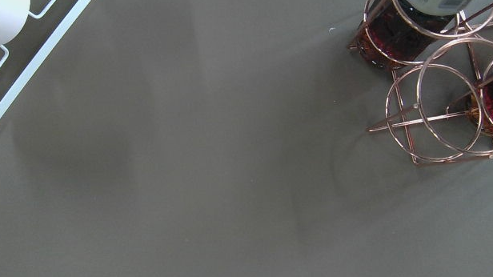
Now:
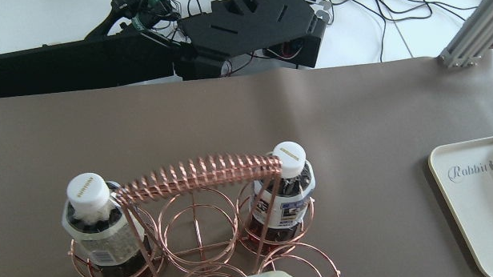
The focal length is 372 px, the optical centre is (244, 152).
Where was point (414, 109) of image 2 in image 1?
out of view
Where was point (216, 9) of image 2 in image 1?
out of view
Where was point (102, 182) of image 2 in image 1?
out of view
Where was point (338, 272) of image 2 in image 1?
out of view
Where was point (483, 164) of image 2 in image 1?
out of view
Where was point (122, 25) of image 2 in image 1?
out of view
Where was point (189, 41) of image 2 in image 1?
out of view
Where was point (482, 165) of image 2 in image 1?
out of view
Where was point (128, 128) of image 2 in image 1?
out of view
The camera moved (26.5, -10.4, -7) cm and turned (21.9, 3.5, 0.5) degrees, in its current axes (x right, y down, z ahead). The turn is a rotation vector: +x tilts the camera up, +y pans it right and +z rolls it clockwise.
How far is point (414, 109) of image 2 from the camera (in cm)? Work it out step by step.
Match in image 1: out of view, so can't triangulate
Depth by eye ≈ 64.2 cm
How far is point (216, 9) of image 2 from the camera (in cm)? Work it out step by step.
Match in image 1: out of view, so can't triangulate
Depth by eye ≈ 69.8 cm
